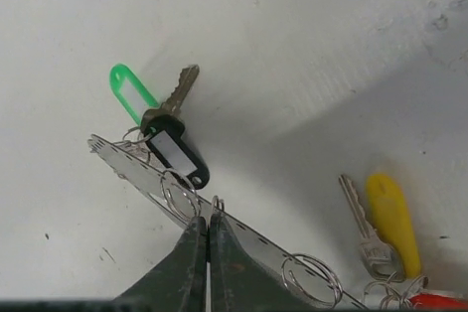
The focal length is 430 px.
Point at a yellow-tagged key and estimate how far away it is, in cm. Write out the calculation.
Position in the image: (394, 223)
Opposite edges: (377, 173), (409, 278)
Span in the image = √((409 − 377)² + (278 − 173)²) = 110 px
Actual span ≈ 4.9 cm
Depth = focal length × actual span / span in the image = 430 × 4.9 / 110 = 19.2 cm
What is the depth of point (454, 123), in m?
0.155
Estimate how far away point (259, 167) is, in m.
0.222
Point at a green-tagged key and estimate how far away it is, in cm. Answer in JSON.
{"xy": [130, 89], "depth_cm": 26.0}
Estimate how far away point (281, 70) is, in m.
0.191
